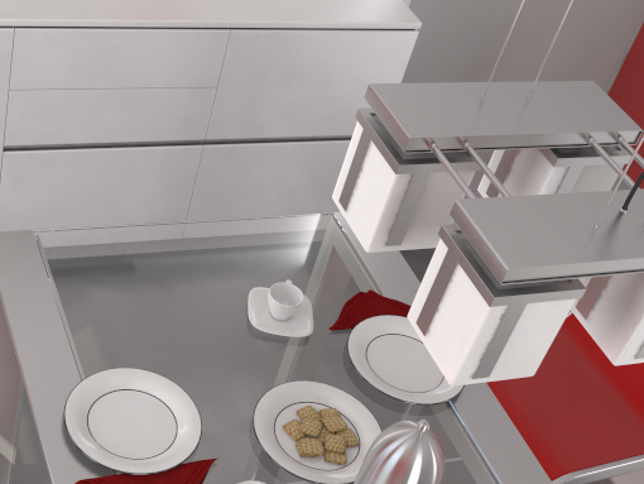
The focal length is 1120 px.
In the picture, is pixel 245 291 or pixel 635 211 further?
pixel 245 291

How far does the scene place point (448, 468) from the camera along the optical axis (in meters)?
1.83

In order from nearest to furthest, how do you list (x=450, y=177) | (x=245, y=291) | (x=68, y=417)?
(x=450, y=177) < (x=68, y=417) < (x=245, y=291)

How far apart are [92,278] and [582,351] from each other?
46.3 inches

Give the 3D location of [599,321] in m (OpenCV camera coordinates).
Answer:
(0.29, 0.08, 1.22)

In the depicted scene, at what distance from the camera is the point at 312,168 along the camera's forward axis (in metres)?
3.56

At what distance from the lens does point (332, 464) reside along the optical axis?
1.76 meters

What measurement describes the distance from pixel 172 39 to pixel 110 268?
1203 millimetres

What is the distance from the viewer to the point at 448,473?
1.82m

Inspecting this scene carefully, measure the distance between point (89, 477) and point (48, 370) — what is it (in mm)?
218

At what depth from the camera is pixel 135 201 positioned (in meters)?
3.35

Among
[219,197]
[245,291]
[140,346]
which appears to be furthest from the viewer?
[219,197]

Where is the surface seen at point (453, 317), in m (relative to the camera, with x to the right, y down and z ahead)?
(0.13, 0.07, 1.10)

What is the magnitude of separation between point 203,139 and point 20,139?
55 centimetres

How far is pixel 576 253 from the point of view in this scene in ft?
3.51

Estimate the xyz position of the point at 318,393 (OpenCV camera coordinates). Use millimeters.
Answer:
(-6, 251, 1864)

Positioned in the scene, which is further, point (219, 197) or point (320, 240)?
point (219, 197)

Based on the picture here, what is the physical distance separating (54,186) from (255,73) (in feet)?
2.18

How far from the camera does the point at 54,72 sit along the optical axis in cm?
294

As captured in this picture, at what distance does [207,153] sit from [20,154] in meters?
0.57

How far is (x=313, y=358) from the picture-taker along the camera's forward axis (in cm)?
194

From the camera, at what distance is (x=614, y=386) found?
251cm

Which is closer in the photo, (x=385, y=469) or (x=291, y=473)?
(x=385, y=469)
